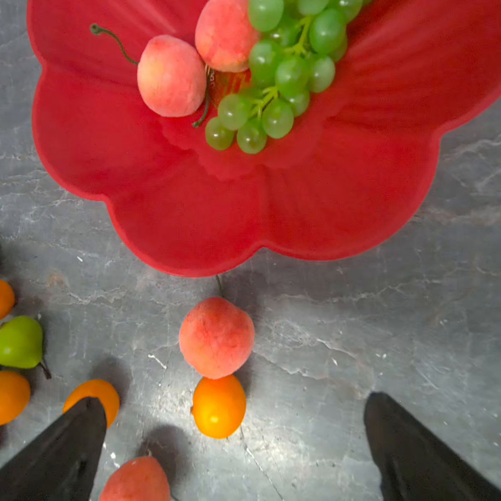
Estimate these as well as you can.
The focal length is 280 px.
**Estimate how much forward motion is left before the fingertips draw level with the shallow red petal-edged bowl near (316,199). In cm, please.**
8.9 centimeters

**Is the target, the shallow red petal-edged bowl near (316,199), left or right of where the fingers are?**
right

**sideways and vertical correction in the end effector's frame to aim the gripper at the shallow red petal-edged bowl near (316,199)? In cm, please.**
4.4 centimeters to the right, then 4.2 centimeters up

